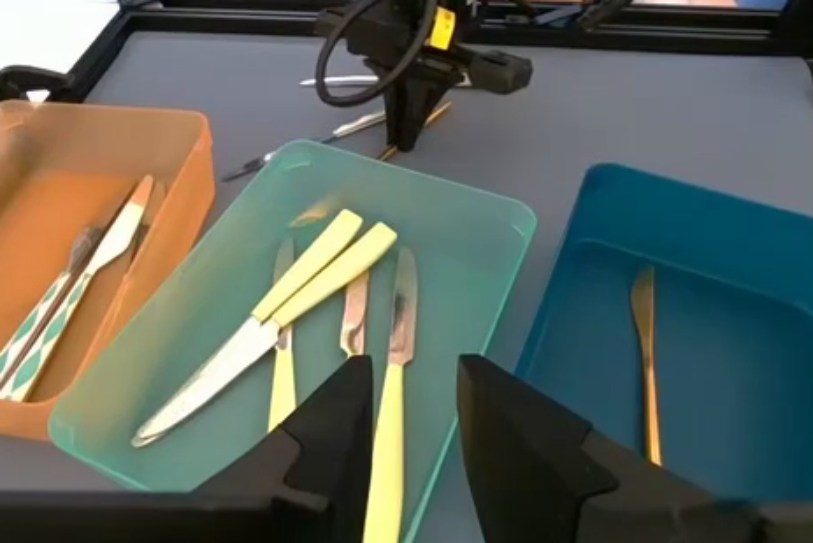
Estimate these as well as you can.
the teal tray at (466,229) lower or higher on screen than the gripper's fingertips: Higher
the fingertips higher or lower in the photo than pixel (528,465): Higher
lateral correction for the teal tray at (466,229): Right
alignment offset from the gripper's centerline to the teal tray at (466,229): Right: 2 in; down: 2 in
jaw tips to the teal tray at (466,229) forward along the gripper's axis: 11 in
